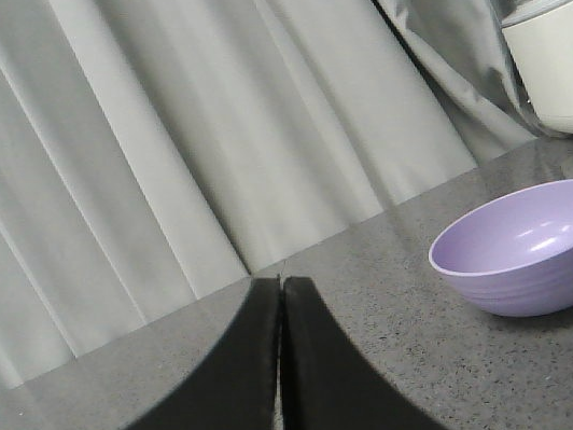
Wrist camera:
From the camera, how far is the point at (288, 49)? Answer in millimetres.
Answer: about 766 mm
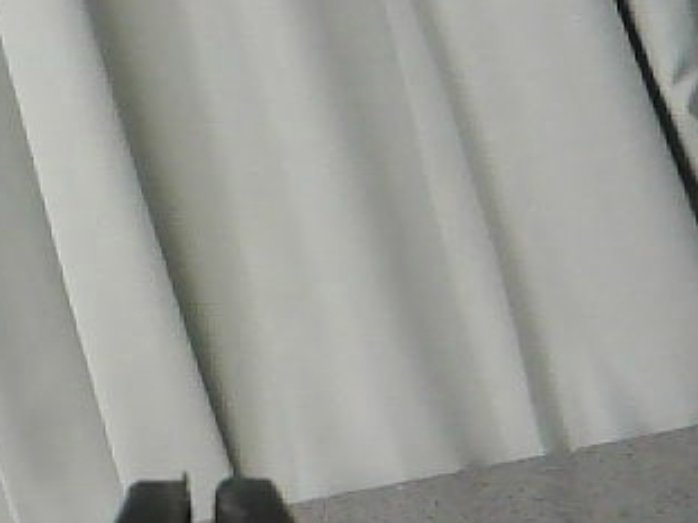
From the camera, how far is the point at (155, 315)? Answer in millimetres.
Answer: about 818 mm
